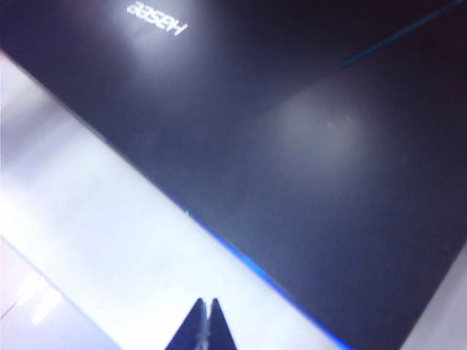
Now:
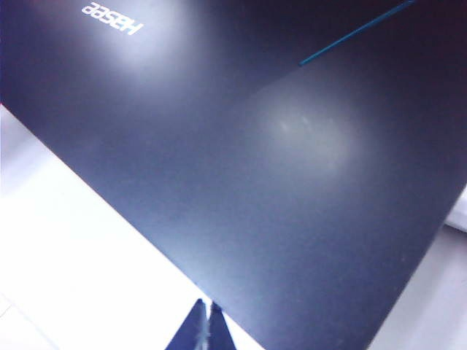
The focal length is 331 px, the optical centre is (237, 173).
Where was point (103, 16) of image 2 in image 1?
[149, 16]
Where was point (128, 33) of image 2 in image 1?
[174, 33]
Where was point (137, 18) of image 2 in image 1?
[180, 18]
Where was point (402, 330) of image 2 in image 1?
[434, 315]
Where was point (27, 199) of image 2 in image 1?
[73, 188]
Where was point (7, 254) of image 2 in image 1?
[56, 239]
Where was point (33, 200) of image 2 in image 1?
[78, 189]
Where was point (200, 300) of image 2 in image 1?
on the gripper
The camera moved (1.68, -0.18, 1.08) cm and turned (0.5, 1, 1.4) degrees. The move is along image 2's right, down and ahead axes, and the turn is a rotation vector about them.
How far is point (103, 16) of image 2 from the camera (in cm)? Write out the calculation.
In image 1: (149, 16)
Lens distortion: small
Corrected for the turn = (149, 16) rotated by (-0.5, -1, -1.4) degrees = (139, 21)
Parallax in x = 139 - 103 = 36 px
Pixels from centre = 139 - 237 = -98 px
Depth = (focal length × move right - pixels from centre × move ahead) / parallax = (331 × 1.68 - (-98) × 1.08) / 36 = (556.08 - (-105.84)) / 36 = 661.92 / 36 = 18.4 cm
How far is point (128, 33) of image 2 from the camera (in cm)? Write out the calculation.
In image 1: (174, 33)
Lens distortion: small
Corrected for the turn = (174, 33) rotated by (-0.5, -1, -1.4) degrees = (165, 38)
Parallax in x = 165 - 128 = 37 px
Pixels from centre = 165 - 237 = -72 px
Depth = (focal length × move right - pixels from centre × move ahead) / parallax = (331 × 1.68 - (-72) × 1.08) / 37 = (556.08 - (-77.76)) / 37 = 633.84 / 37 = 17.1 cm
